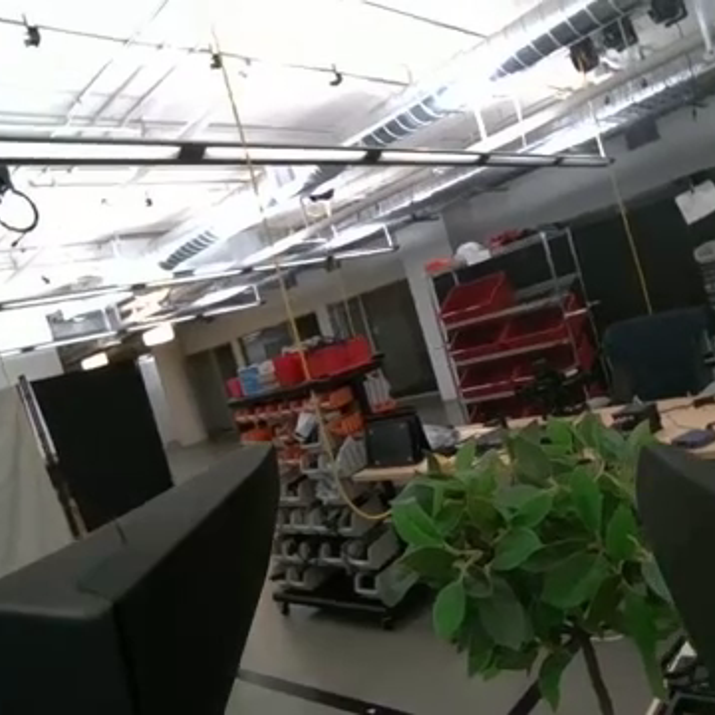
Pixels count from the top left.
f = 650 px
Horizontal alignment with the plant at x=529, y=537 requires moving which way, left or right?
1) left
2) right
2
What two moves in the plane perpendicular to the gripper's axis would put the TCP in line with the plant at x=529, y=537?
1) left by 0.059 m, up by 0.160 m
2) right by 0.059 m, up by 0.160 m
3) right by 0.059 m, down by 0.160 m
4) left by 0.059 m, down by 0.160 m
3
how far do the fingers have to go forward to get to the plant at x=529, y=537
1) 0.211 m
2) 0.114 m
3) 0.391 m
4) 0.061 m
1
